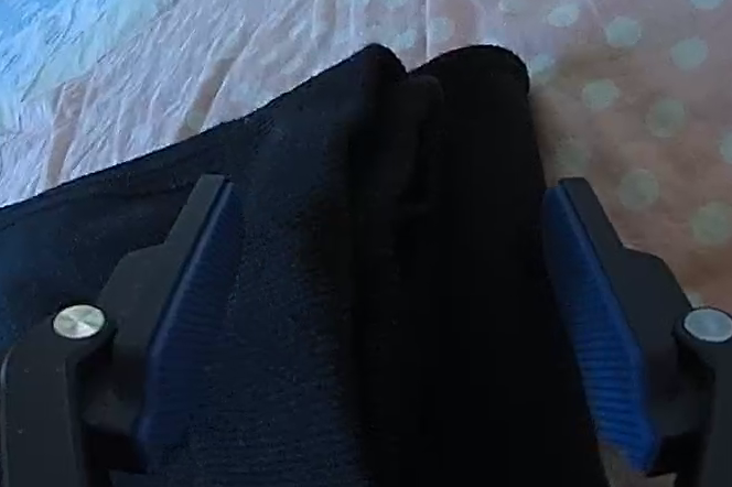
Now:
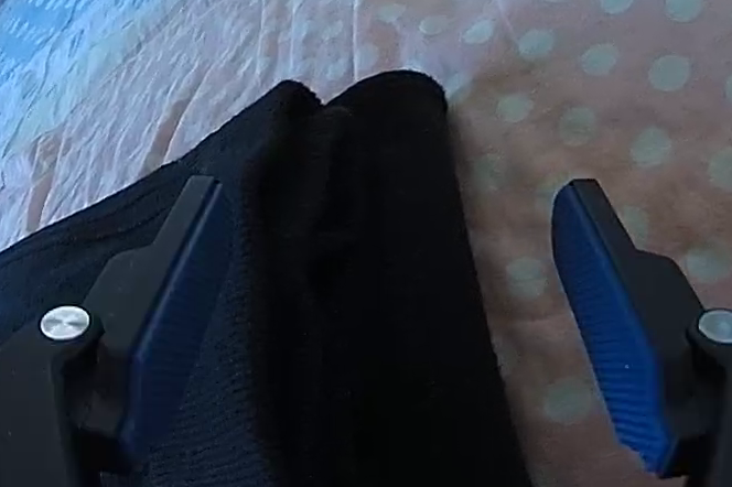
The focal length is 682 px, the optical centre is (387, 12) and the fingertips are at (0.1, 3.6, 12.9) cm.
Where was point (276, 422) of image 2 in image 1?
[355, 402]
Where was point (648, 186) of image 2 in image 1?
out of view
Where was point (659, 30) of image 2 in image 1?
out of view
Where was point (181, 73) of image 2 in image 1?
[224, 31]
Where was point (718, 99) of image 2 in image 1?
out of view
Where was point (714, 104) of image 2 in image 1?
out of view
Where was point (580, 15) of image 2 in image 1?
[669, 8]
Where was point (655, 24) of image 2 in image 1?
out of view
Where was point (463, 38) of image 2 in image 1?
[546, 19]
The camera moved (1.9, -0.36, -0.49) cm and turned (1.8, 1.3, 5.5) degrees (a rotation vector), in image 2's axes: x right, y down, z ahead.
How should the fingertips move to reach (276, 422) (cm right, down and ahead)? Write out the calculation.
Match in image 1: (355, 402)
Lens distortion: too large to triangulate
Depth by eye ≈ 10.5 cm
Right of the camera ≈ -2.0 cm
Down from the camera ≈ 7.4 cm
Offset = (right, down, depth) − fingertips = (-2.0, 7.4, 10.5) − (0.1, 3.6, 12.9) = (-2.1, 3.8, -2.4) cm
Between the fingers? no
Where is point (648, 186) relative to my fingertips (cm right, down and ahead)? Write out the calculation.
Match in image 1: out of view, so can't triangulate
Depth by eye ≈ 13.0 cm
Right of the camera ≈ 5.4 cm
Down from the camera ≈ 3.6 cm
Offset = (right, down, depth) − fingertips = (5.4, 3.6, 13.0) − (0.1, 3.6, 12.9) = (5.3, 0.0, 0.1) cm
Between the fingers? no
